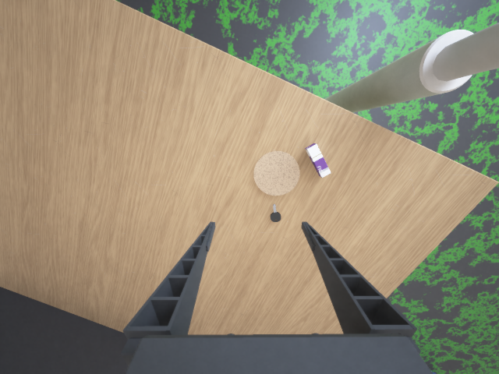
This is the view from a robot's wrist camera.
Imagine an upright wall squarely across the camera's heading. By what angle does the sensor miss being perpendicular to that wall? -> 18 deg
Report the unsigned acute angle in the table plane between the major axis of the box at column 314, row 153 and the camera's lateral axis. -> 58 deg
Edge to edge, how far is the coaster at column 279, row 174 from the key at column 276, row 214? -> 2.1 centimeters
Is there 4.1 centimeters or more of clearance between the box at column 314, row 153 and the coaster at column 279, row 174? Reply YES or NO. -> NO
